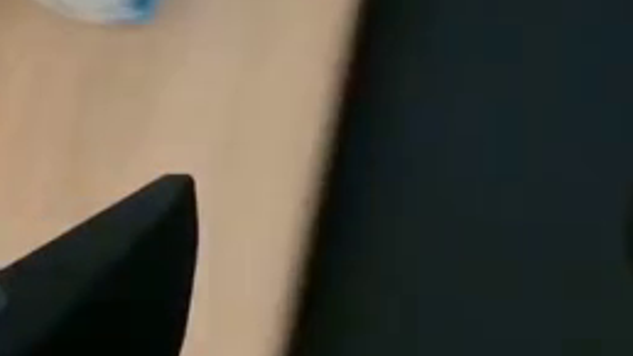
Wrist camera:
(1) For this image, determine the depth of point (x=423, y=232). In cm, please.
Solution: ~29.3 cm.
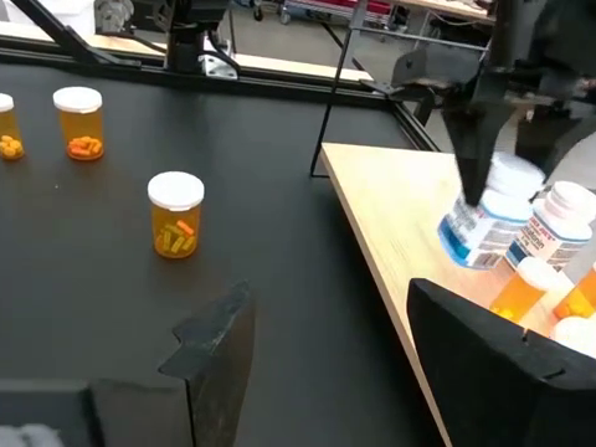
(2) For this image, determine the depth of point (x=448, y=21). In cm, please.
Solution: ~288.9 cm.
